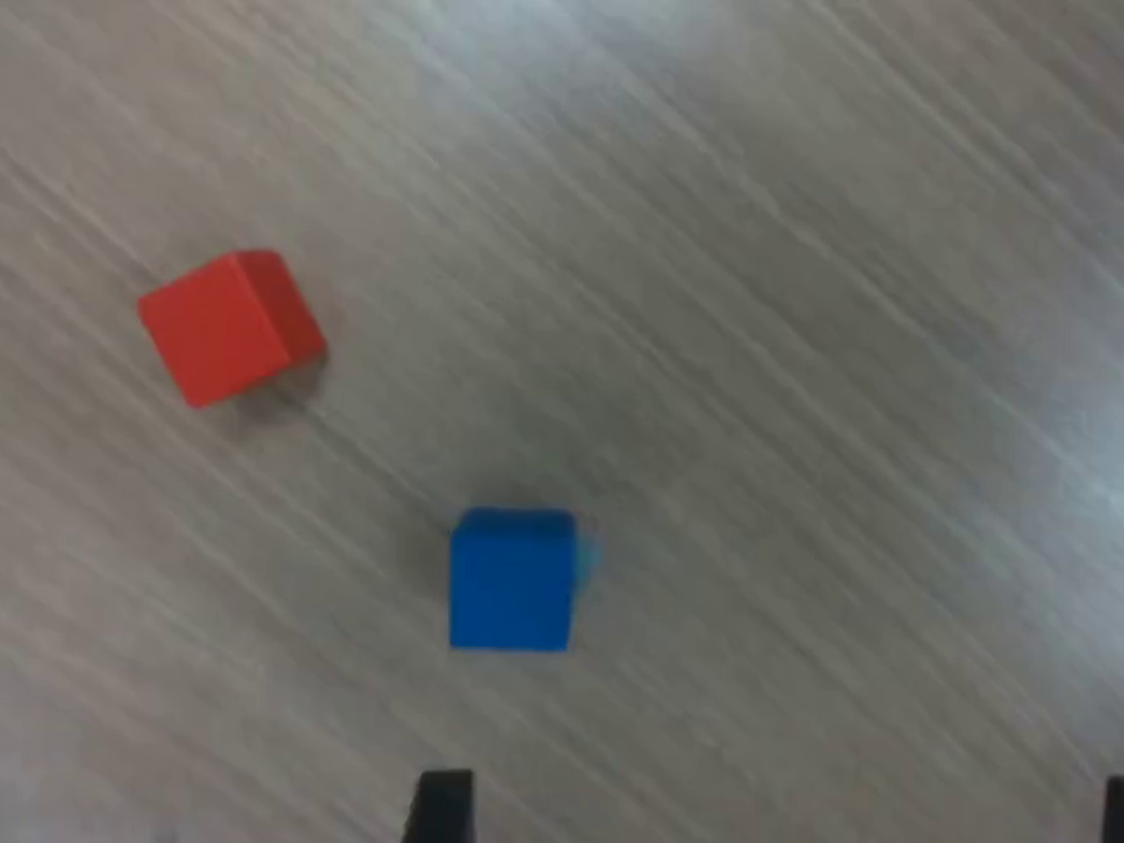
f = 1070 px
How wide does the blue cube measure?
~2.7 cm
